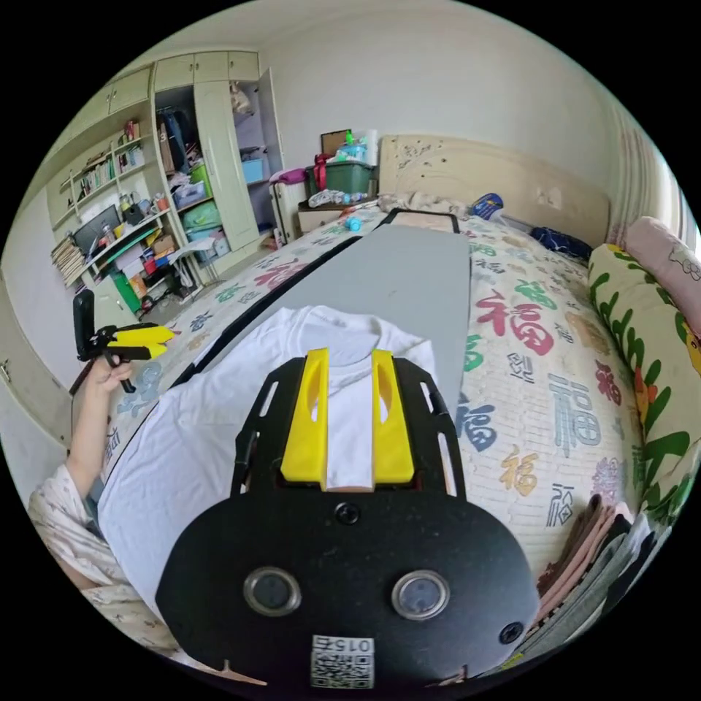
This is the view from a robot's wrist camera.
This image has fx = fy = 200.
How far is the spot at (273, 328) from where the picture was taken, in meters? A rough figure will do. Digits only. 0.43
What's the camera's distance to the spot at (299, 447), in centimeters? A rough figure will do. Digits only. 7
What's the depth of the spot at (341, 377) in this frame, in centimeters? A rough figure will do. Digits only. 34
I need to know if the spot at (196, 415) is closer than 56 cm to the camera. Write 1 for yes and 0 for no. 1
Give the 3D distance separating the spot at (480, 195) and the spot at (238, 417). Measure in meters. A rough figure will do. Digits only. 2.12
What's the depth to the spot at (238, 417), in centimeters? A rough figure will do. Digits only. 30
